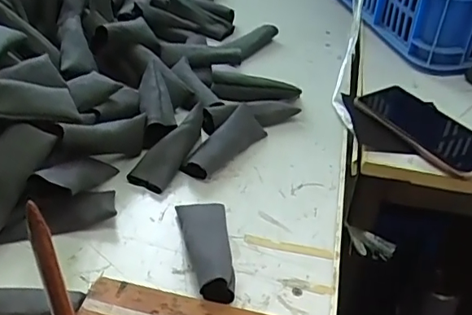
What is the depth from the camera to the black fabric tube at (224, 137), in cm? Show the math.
Edges: (251, 109), (187, 174)
Real size parallel to the image plane ≈ 9.2 cm
Size in pixels = sqrt((251 - 187)^2 + (174 - 109)^2) = 91 px
Focal length ≈ 520 px
Depth = focal length * real size / size in pixels = 520 * 9.2 / 91 = 52.6 cm
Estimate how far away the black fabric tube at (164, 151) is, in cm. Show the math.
Edges: (202, 104), (135, 185)
Real size parallel to the image plane ≈ 10.4 cm
Size in pixels = sqrt((202 - 135)^2 + (185 - 104)^2) = 105 px
Depth = focal length * real size / size in pixels = 520 * 10.4 / 105 = 51.5 cm
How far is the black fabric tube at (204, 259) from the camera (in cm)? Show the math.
Edges: (200, 203), (215, 302)
Real size parallel to the image plane ≈ 8.0 cm
Size in pixels = sqrt((215 - 200)^2 + (302 - 203)^2) = 100 px
Depth = focal length * real size / size in pixels = 520 * 8.0 / 100 = 41.6 cm
